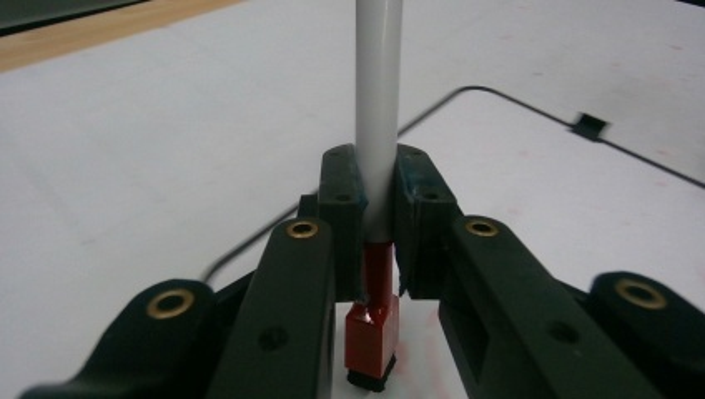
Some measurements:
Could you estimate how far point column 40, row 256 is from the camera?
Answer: 135 millimetres
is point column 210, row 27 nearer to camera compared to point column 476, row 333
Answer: no
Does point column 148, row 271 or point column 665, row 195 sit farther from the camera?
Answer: point column 665, row 195
